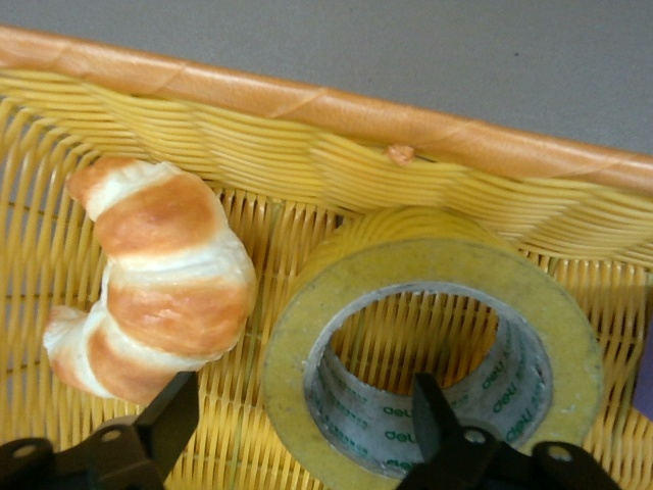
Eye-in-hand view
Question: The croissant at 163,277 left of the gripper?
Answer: Yep.

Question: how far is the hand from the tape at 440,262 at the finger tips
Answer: I estimate 3 inches.

